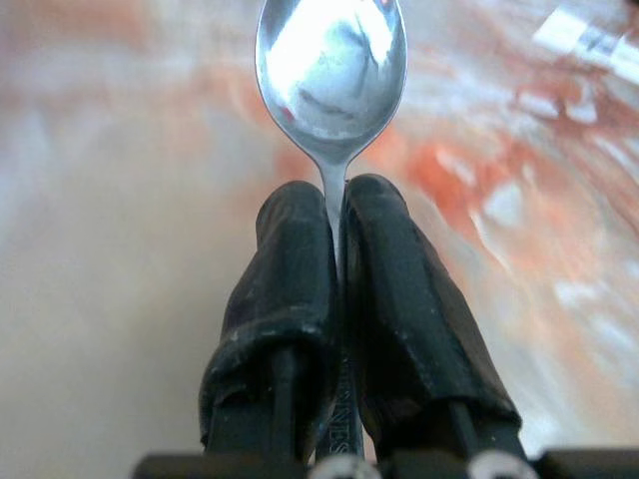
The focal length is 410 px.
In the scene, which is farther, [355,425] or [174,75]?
[174,75]

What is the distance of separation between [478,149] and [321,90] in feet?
0.477

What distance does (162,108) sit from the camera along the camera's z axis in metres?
0.202

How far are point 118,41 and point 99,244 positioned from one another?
15.3 centimetres

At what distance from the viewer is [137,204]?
0.528 ft

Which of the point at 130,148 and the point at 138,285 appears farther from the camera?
the point at 130,148

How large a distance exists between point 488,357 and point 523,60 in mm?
323

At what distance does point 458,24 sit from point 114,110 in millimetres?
291

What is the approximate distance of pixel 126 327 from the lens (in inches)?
4.98

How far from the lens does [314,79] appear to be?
11.1cm

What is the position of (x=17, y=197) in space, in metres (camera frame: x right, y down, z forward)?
(-0.115, -0.015, 0.153)

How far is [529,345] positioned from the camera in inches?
5.94

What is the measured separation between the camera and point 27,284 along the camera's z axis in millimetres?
131

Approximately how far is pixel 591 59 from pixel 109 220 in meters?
0.393

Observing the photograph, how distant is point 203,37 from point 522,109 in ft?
0.702

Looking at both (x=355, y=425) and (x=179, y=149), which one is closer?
(x=355, y=425)

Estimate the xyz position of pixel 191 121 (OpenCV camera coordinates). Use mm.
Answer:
(-62, -57, 200)

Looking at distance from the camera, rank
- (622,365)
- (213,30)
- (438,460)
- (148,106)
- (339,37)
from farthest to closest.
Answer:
(213,30) → (148,106) → (622,365) → (339,37) → (438,460)

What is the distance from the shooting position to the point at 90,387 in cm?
11.4

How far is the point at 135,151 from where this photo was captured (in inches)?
7.09

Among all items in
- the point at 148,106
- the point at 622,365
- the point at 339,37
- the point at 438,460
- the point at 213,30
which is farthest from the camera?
the point at 213,30

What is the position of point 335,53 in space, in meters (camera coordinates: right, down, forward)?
(0.006, -0.051, 0.111)

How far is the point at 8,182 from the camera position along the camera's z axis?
157 mm
